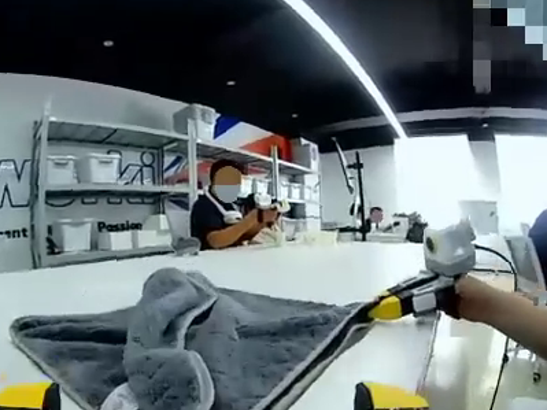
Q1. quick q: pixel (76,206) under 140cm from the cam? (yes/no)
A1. No

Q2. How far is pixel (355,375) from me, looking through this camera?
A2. 23.3cm

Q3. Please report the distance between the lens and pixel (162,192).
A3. 309.9cm

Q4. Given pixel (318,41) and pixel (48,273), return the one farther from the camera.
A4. Pixel (318,41)

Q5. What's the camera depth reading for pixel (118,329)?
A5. 26.5cm

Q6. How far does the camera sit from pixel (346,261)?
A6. 106.0cm

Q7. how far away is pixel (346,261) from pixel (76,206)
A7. 283.2cm

